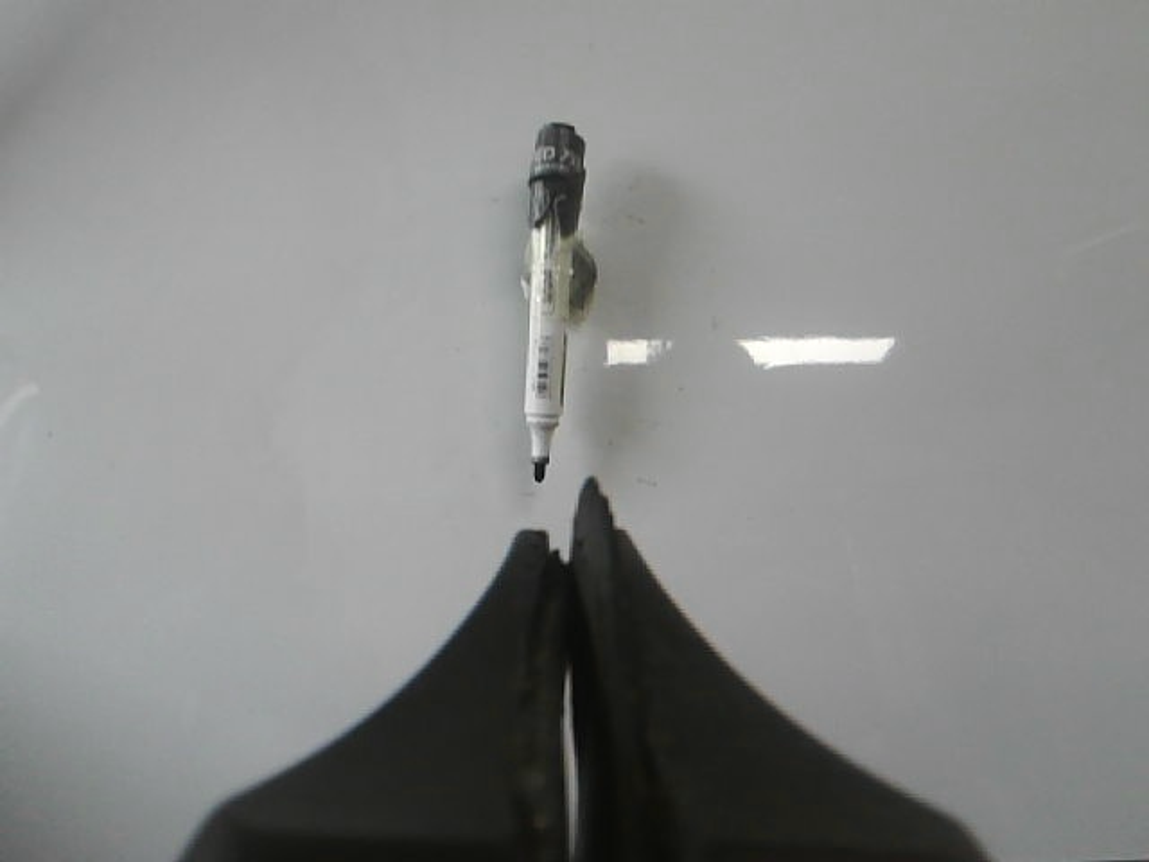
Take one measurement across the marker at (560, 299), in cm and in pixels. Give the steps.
Real size ≈ 10.8 cm
Opposite edges: (560, 123), (560, 415)
Size in the image = 415 - 123 = 292 px
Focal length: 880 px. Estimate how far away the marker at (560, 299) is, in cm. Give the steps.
Distance = focal length × real size / size in the image = 880 × 10.8 / 292 = 32.5 cm
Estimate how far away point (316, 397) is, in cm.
35.0
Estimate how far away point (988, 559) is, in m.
0.356
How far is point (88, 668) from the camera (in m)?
0.345
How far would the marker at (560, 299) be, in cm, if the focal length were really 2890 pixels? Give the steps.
Distance = focal length × real size / size in the image = 2890 × 10.8 / 292 = 106.9 cm
